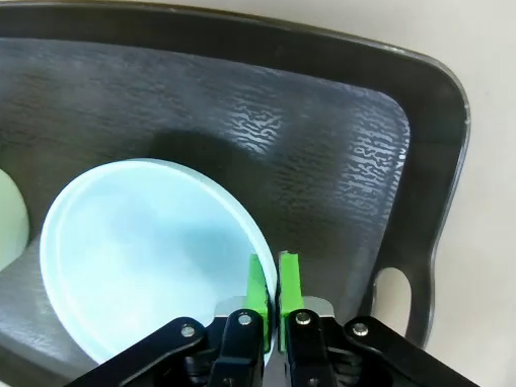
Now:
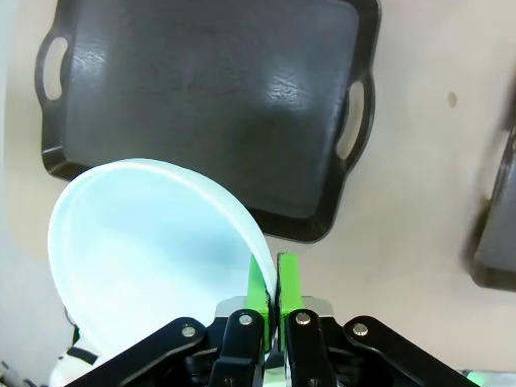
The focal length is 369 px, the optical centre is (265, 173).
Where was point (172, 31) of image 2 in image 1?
[29, 148]
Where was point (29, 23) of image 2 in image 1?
out of view
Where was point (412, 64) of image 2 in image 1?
[493, 218]
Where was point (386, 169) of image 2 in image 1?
hidden
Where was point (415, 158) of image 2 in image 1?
[466, 357]
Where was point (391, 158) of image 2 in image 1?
hidden
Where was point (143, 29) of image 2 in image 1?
out of view
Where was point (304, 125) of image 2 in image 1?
hidden
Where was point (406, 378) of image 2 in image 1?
on the gripper
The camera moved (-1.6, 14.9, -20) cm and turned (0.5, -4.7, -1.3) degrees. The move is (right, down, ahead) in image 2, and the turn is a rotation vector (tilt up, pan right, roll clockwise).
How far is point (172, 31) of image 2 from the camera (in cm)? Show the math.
Match in image 1: (29, 148)
Lens distortion: too large to triangulate
Depth by eye: about 40.0 cm
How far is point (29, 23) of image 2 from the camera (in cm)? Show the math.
Match in image 1: out of view, so can't triangulate
Depth by eye: about 43.0 cm
